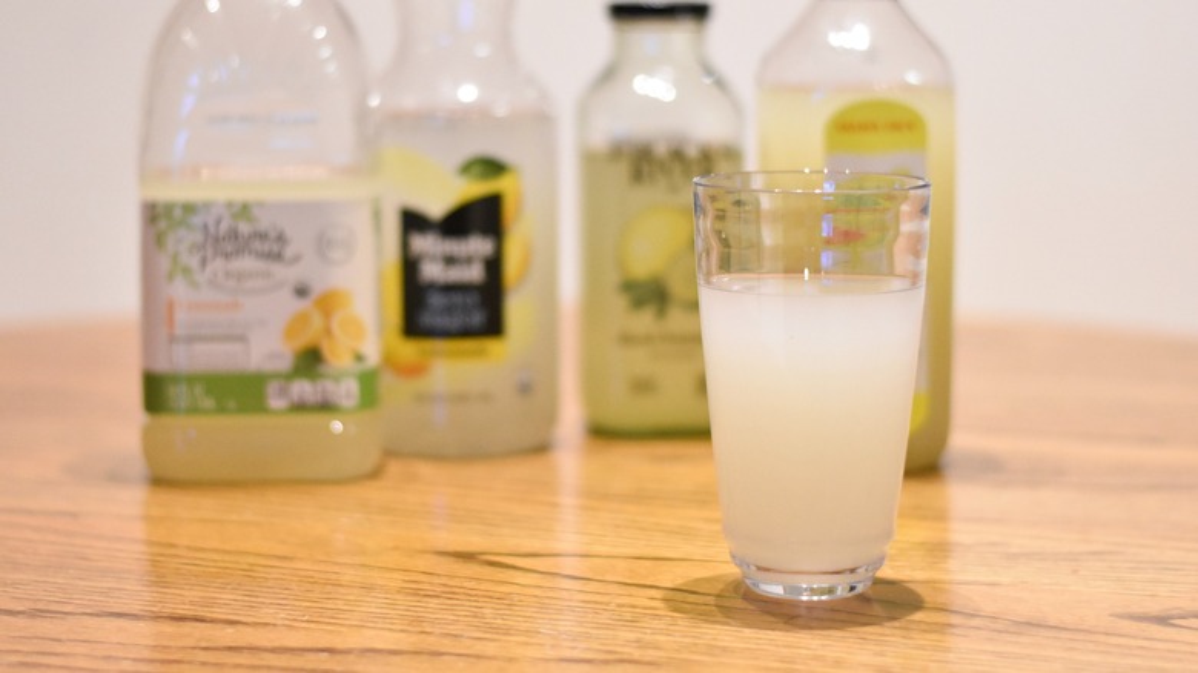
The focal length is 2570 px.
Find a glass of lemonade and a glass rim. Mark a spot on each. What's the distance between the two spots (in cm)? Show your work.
Glass of lemonade: pixel (811, 367), depth ≈ 84.8 cm
Glass rim: pixel (781, 186), depth ≈ 91.1 cm
Difference in the image plane ≈ 6.4 cm
Depth difference = 91.1 - 84.8 = 6.3 cm
Distance = √(difference in the image plane² + depth difference²) = √(6.4² + 6.3²) = 9.0 cm
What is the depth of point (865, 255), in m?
0.852
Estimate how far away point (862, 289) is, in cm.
85.3
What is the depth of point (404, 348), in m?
1.129
